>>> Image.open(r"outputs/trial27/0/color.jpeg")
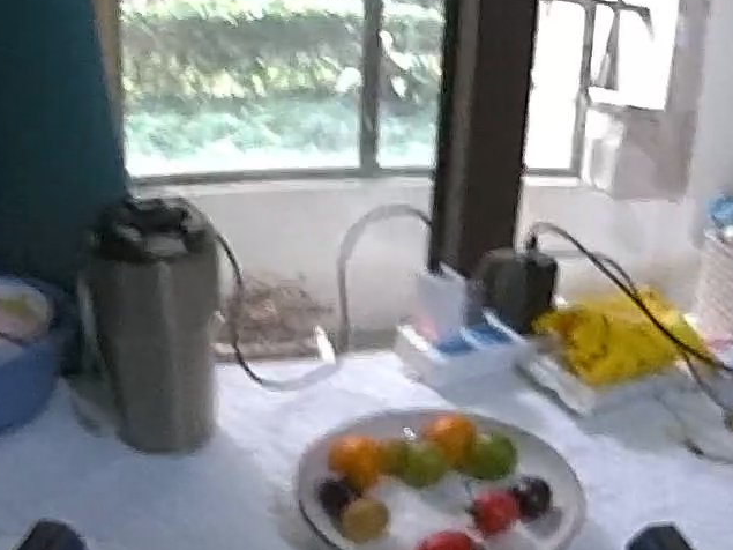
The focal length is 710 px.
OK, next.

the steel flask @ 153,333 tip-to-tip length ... 18 cm.
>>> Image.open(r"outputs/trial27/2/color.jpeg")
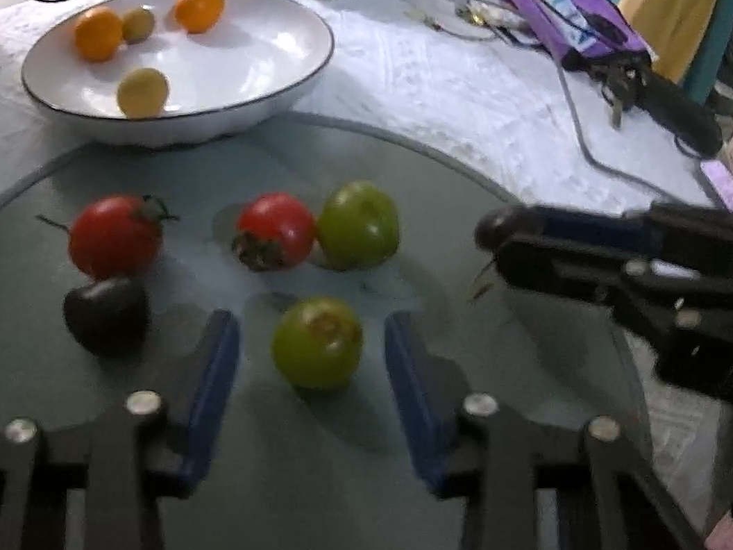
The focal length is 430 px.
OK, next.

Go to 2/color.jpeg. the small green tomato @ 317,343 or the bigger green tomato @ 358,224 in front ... The small green tomato.
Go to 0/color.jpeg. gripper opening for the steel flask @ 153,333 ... 9 cm.
